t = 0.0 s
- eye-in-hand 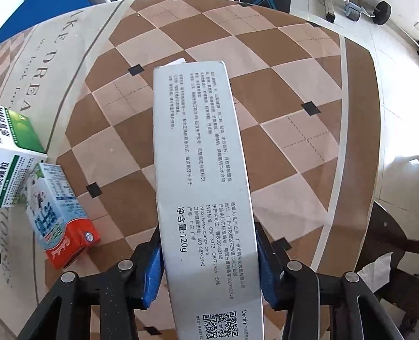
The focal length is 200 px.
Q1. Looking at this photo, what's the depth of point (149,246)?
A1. 0.093 metres.

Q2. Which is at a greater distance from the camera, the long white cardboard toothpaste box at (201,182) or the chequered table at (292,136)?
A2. The chequered table.

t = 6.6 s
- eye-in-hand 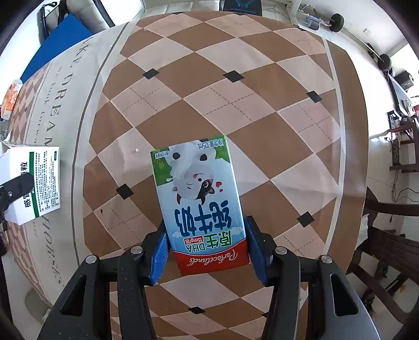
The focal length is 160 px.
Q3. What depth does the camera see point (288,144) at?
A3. 0.125 metres.

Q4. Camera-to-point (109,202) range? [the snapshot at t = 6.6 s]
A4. 0.138 metres.

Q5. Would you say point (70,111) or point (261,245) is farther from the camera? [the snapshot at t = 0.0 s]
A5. Point (70,111).

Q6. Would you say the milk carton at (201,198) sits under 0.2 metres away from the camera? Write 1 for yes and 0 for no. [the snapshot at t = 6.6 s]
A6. 1

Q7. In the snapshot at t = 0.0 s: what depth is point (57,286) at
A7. 0.054 metres.

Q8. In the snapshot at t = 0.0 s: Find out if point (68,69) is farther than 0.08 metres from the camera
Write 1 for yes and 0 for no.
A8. 1

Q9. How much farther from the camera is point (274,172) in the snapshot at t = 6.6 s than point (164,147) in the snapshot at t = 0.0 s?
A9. 0.021 metres.

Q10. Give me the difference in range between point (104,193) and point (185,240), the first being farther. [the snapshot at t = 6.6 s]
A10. 0.044 metres.

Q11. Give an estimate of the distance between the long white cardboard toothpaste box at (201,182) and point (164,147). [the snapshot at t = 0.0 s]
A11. 0.028 metres.

